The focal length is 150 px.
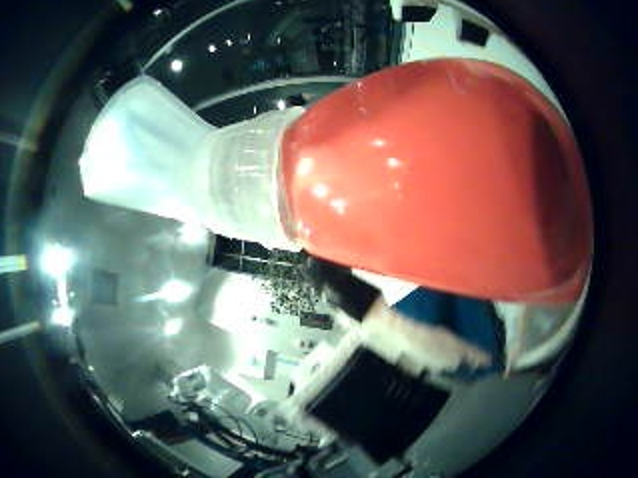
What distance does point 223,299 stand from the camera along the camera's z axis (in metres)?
3.39

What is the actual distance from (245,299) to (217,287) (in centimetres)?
87.8

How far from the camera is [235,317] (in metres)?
3.27

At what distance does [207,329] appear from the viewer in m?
3.13

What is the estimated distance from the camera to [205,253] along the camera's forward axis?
3.53m

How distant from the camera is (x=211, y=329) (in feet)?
10.35

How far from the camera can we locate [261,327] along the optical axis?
3233 millimetres

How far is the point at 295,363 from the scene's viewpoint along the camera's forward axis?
10.320ft

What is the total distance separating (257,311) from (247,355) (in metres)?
1.26

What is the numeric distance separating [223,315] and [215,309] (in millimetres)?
280

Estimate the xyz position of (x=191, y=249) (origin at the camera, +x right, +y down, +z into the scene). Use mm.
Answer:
(-3076, 264, 2998)

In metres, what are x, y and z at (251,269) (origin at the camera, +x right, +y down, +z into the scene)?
(-1.746, 0.783, 3.723)

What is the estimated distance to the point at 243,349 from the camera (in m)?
3.08

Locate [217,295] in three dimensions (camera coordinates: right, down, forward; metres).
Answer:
(-2.649, 1.485, 3.407)

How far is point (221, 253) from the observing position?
3.81 meters
